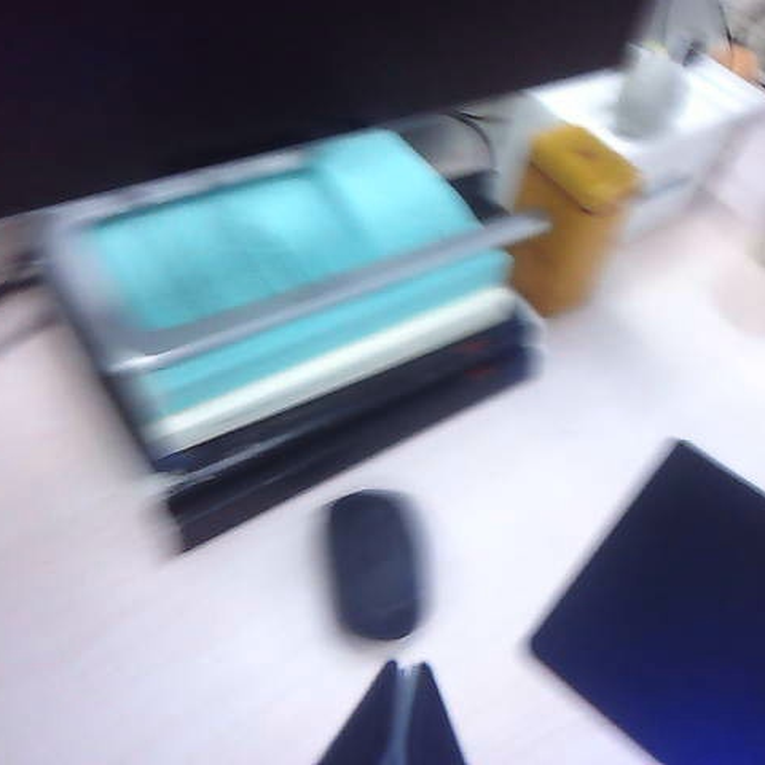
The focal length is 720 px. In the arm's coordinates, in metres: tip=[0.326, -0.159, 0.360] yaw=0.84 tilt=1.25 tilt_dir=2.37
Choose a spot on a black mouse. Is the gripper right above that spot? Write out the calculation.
Black mouse: pixel (373, 557)
Where the gripper would land: below the image
Offset right in the image ~ -0.016 m
Offset up in the image ~ 0.175 m
Image right, in the arm's axes = (cos(yaw), sin(yaw)) = (cos(0.84), sin(0.84)) = (0.667, 0.745)
Image up, in the arm's axes = (-sin(yaw), cos(yaw)) = (-0.745, 0.667)
Move = offset right * image right + offset up * image up = -0.016 * (0.667, 0.745) + 0.175 * (-0.745, 0.667) = (-0.141, 0.105) m
New position = tip + move = (0.326, -0.159) + (-0.141, 0.105) = (0.185, -0.054) m
Length of the move = sqrt((-0.141)**2 + 0.105**2) = 0.176 m
Lined up (within 0.02 m)? 0.176 >= 0.02, so no
